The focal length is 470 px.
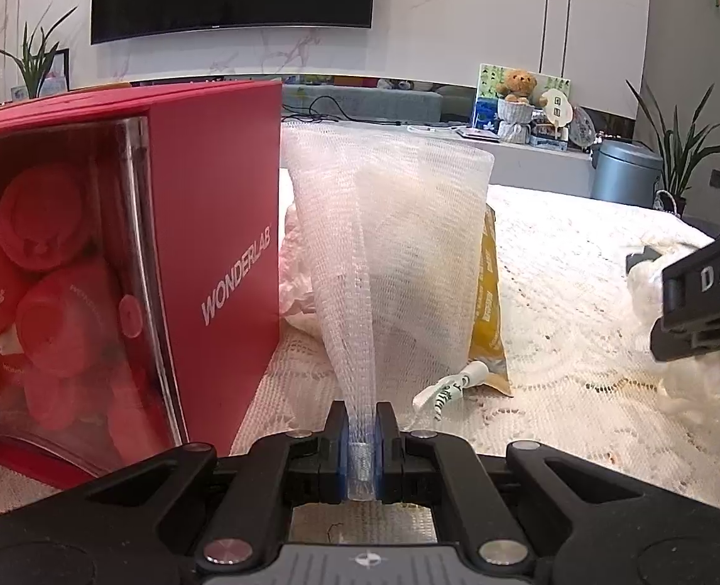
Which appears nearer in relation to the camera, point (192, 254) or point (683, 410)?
point (192, 254)

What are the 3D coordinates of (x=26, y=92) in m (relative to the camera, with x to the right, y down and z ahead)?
(-1.598, -0.965, 1.681)

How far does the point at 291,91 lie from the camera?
1.74 metres

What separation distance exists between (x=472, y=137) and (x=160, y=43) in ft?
4.32

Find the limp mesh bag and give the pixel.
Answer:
(397, 235)

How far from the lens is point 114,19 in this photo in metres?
1.49

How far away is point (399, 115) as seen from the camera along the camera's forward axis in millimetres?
1767

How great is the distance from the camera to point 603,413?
0.587 feet

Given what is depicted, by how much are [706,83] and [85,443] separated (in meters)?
2.42

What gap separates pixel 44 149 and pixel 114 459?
91mm

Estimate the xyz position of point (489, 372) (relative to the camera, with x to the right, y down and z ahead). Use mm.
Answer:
(54, 33, 191)

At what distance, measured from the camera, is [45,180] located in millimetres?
86

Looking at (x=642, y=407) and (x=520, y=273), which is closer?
(x=642, y=407)

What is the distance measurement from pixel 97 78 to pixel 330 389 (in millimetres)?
2138

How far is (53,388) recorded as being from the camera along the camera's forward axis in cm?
11.3

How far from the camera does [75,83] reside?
1.70m

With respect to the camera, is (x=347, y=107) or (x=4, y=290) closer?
(x=4, y=290)

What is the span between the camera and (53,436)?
0.12 metres
